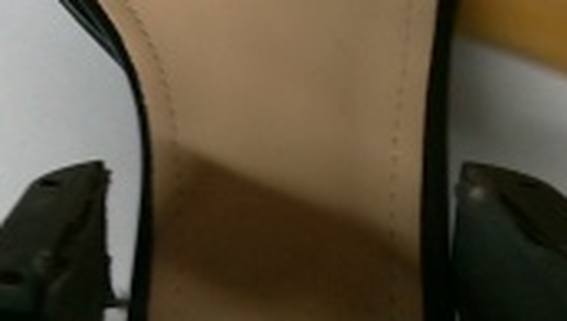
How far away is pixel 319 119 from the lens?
9.2 centimetres

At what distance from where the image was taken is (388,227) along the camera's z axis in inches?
3.55

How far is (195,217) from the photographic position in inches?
3.52

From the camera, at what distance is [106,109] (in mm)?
154

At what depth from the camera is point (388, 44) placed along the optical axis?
93 millimetres

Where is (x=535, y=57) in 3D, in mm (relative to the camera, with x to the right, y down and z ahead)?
(49, -20, 145)

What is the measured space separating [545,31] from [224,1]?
0.243ft

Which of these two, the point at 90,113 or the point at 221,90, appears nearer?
the point at 221,90

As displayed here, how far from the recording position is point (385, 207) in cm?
9.1

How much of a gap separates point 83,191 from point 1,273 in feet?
0.07

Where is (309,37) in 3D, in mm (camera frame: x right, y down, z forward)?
(3, -16, 93)

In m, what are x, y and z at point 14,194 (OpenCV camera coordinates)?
(-0.060, 0.008, 0.155)

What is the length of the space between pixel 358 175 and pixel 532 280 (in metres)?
0.02

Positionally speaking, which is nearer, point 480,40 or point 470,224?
point 470,224

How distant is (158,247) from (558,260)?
0.05 m

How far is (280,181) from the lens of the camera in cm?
9.0

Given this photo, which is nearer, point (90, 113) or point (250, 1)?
point (250, 1)

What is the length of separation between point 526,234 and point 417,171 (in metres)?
0.01

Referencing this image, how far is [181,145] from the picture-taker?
0.09m

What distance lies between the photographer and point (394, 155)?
0.09m
